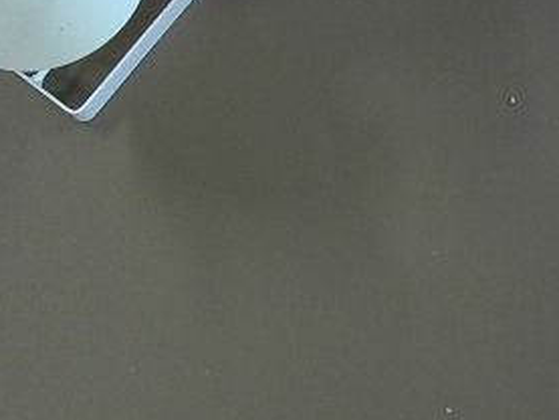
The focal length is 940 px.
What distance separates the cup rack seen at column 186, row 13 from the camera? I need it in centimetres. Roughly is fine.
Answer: 43
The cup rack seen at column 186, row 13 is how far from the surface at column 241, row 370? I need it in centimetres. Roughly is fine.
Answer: 16
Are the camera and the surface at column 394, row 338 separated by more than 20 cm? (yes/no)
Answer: yes
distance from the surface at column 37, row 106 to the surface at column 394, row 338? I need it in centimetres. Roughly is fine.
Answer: 19
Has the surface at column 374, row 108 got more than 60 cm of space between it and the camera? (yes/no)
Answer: no
